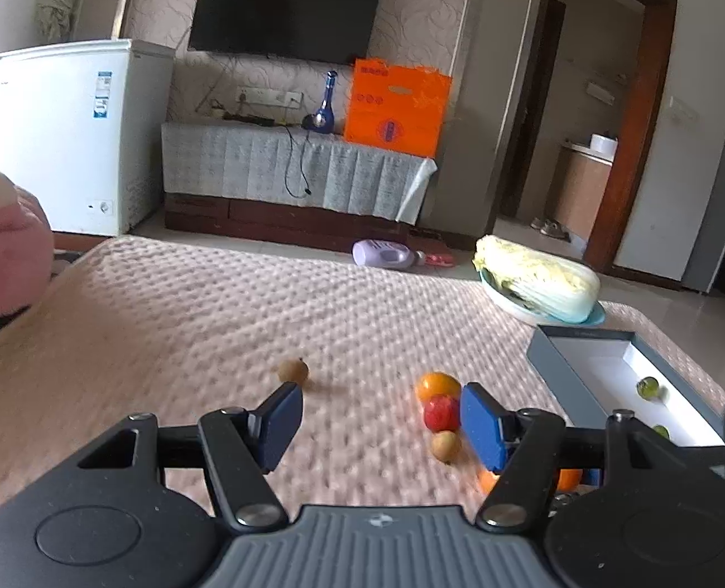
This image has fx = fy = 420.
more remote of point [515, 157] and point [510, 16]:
Point [515, 157]
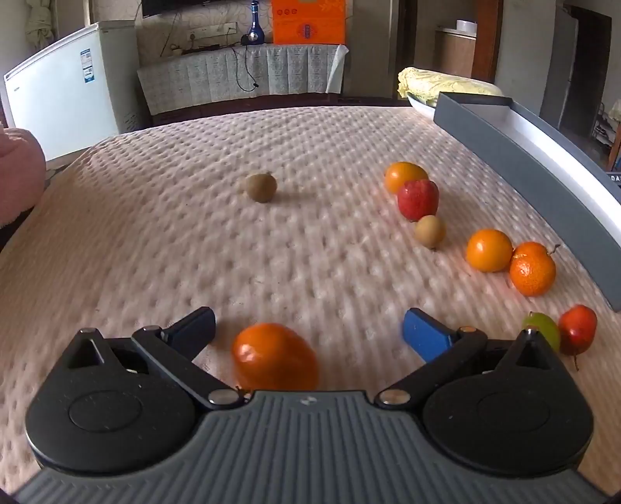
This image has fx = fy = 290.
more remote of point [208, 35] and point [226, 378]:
Point [208, 35]
